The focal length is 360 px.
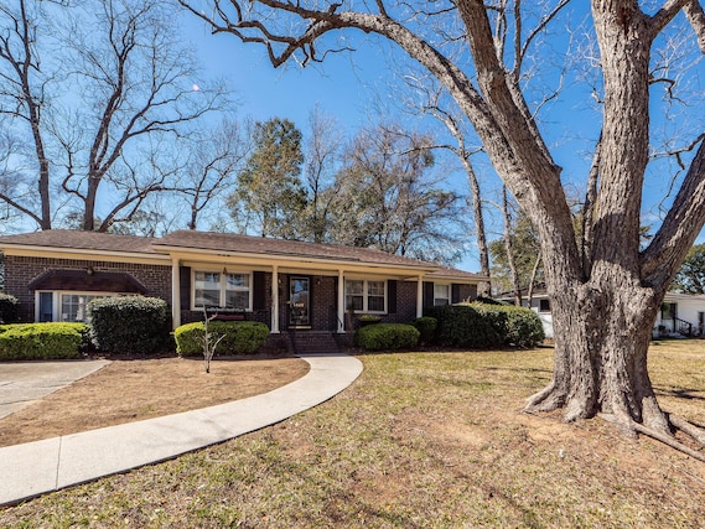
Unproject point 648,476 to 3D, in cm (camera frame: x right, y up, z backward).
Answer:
(245, -175, -306)

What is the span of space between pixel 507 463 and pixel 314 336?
29.1 ft

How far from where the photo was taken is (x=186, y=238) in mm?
11257

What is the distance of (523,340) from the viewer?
42.2 feet

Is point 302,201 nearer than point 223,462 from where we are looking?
No

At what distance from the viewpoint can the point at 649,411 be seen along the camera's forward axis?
12.9ft

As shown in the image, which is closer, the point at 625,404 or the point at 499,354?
the point at 625,404

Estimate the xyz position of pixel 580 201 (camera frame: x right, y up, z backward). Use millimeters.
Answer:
(11176, 3106, -18093)

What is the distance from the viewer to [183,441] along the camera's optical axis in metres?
3.53

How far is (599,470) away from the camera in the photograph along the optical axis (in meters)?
3.16

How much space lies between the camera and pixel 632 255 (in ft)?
13.2

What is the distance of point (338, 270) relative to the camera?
41.3ft

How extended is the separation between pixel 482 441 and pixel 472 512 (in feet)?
4.29

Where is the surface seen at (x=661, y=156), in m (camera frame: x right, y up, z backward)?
(6.11, 2.14, -7.34)

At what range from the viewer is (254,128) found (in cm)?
2337

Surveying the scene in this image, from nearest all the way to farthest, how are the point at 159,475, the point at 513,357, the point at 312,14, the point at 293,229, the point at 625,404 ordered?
the point at 159,475, the point at 625,404, the point at 312,14, the point at 513,357, the point at 293,229

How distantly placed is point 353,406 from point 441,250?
63.9 ft

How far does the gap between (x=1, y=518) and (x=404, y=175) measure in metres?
22.0

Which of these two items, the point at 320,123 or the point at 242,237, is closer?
the point at 242,237

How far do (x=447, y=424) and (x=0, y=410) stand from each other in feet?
18.0

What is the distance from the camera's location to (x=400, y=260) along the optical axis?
14.2 meters

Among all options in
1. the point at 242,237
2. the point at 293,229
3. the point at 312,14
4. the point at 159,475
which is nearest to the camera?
the point at 159,475

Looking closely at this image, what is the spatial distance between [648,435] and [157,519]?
4486 millimetres
